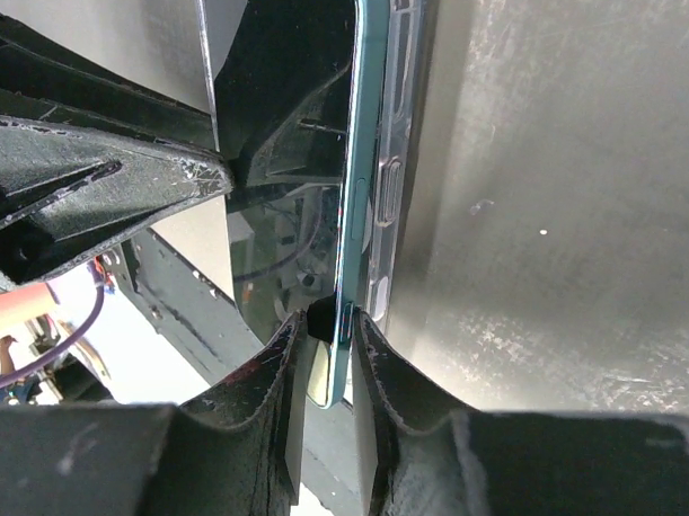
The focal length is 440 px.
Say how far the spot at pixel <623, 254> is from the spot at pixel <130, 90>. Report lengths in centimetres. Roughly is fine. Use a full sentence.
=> The spot at pixel <130, 90> lies at a distance from the spot at pixel <623, 254> of about 15 cm.
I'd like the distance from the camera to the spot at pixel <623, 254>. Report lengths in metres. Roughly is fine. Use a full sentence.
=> The camera is separated from the spot at pixel <623, 254> by 0.09 m.
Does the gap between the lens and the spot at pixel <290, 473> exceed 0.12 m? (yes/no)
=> no
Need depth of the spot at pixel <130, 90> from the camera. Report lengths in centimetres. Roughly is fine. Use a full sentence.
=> The z-distance from the camera to the spot at pixel <130, 90> is 15 cm.
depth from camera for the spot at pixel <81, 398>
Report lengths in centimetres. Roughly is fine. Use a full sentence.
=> The z-distance from the camera to the spot at pixel <81, 398> is 256 cm.
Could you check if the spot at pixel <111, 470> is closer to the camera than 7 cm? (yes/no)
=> yes
